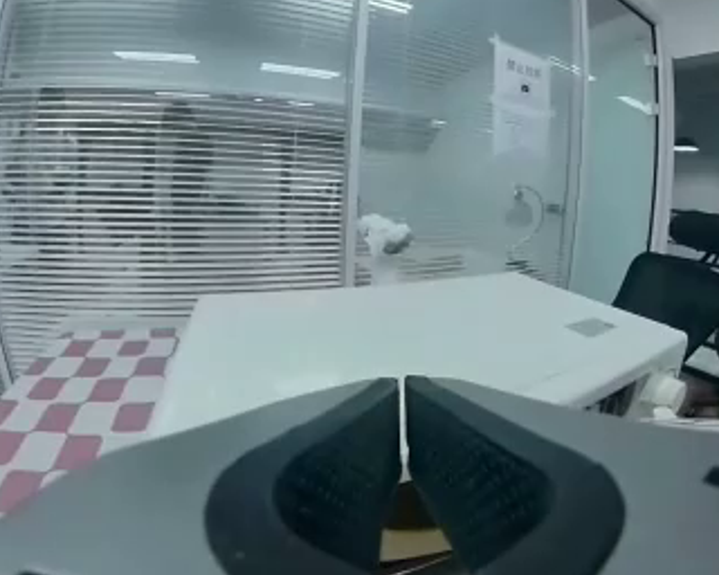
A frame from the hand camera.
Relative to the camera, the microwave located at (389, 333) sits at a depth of 29.0cm.
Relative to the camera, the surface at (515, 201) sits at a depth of 117.5cm.
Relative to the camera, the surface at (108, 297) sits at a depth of 84.0cm.
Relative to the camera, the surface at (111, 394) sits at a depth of 57.3cm.
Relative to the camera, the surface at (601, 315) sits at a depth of 29.9cm.
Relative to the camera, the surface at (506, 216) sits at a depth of 118.5cm.
